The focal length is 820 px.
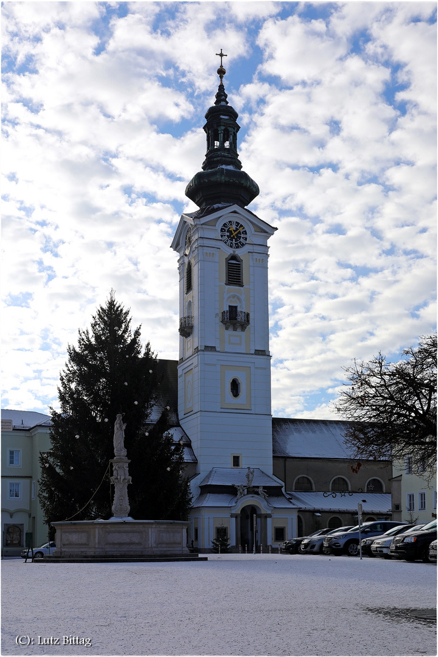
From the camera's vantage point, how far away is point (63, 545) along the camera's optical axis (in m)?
28.0

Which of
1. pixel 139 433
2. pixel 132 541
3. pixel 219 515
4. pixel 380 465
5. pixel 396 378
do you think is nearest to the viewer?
pixel 396 378

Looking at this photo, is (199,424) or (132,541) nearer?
(132,541)

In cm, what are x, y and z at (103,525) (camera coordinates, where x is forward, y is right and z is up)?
(2719, -381, -652)

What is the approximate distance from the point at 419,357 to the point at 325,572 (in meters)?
6.92

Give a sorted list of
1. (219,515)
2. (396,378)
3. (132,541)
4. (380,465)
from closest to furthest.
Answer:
(396,378) < (132,541) < (219,515) < (380,465)

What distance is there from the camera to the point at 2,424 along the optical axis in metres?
14.0

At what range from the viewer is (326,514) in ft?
201

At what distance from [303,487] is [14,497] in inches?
890

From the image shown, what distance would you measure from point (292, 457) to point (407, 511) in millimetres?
13249

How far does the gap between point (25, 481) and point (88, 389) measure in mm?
28275

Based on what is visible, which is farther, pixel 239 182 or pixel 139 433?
pixel 239 182

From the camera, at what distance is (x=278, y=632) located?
958cm

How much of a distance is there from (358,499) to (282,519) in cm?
901

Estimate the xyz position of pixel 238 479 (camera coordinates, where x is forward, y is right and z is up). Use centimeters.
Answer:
(5909, 142, -1080)

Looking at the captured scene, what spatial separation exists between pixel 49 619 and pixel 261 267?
181 ft

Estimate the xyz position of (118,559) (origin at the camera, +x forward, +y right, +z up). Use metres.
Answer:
(26.12, -3.17, -7.32)

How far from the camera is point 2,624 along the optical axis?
33.3 feet

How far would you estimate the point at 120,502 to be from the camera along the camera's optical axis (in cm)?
2980

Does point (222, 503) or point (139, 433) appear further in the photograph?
point (222, 503)

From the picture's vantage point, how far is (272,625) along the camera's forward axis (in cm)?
1009

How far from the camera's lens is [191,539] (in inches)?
2200

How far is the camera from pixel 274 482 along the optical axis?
5956 centimetres
